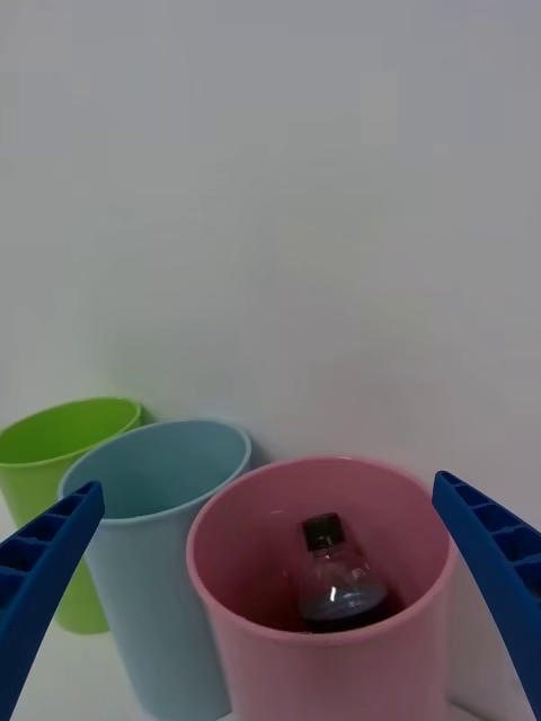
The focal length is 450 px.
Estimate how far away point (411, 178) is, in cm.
26.3
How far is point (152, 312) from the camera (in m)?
0.46
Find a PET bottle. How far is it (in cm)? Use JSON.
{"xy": [331, 577], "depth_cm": 29.8}
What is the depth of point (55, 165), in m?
0.48
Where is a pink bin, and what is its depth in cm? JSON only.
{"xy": [321, 665], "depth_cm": 22.0}
